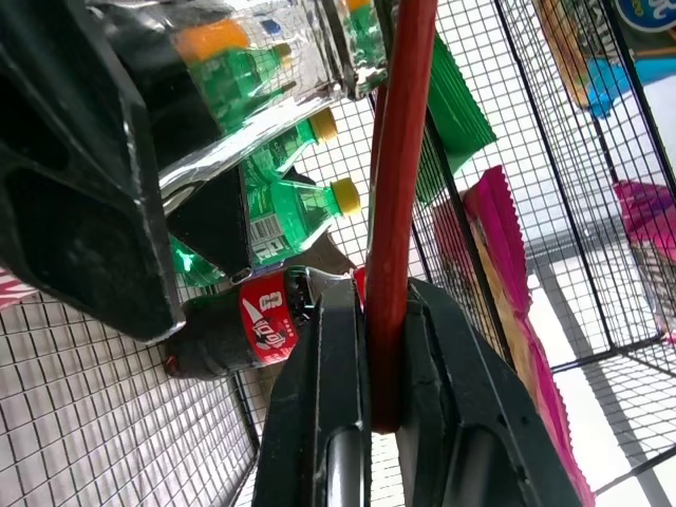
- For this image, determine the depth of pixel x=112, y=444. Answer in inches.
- ~8.4 in
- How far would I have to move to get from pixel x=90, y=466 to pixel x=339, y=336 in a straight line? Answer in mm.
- ~189 mm
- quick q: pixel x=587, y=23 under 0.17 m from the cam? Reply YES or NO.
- NO
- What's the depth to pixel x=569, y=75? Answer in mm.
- ~342 mm
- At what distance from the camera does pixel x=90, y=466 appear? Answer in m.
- ~0.194 m
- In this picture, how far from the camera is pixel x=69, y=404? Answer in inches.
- ~7.6 in
